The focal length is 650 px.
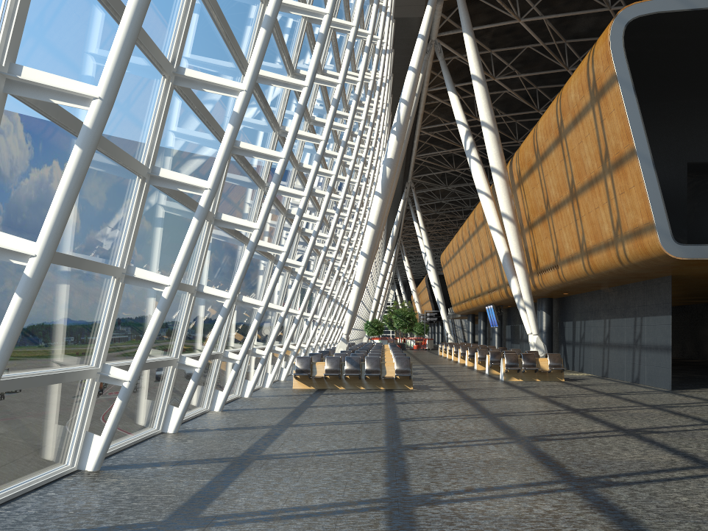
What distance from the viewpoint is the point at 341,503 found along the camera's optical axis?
18.2ft

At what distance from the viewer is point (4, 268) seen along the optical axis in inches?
199

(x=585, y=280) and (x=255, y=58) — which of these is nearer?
(x=255, y=58)

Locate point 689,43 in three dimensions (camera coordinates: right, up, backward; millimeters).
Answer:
(7817, 5139, -15779)

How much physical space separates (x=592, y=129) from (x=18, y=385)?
14216mm

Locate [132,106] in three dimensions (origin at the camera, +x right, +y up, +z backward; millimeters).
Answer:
(-2199, 1566, -6627)

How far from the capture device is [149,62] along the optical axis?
6.82 metres

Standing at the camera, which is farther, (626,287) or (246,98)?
(626,287)

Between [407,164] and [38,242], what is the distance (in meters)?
47.2

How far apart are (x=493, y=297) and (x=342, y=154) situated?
20615 mm

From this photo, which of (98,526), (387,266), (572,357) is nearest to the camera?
(98,526)

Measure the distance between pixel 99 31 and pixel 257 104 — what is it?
541 centimetres

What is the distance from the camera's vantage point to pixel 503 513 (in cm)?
523

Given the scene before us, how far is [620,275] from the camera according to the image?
17.3 metres

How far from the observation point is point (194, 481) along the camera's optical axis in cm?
639

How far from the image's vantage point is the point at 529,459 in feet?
24.8

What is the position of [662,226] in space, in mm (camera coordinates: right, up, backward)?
(6426, 790, -13730)

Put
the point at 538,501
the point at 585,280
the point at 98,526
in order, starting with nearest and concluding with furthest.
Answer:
the point at 98,526
the point at 538,501
the point at 585,280

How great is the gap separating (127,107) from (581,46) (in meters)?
36.9

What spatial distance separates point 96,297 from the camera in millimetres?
6724

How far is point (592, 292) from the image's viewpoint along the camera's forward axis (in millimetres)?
23554

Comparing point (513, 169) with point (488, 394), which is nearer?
point (488, 394)

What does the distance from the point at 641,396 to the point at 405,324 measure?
41.8m
